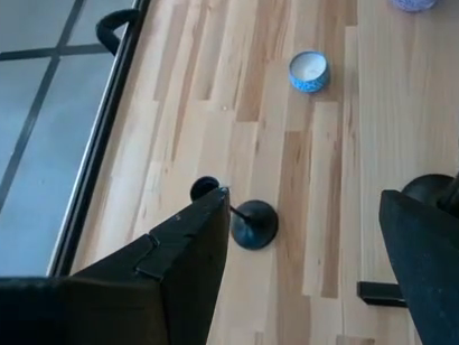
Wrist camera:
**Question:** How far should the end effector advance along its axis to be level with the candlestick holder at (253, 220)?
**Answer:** 33.7 cm.

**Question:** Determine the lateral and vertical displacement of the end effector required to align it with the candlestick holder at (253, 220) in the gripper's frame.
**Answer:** Left: 3.7 cm, down: 20.6 cm.

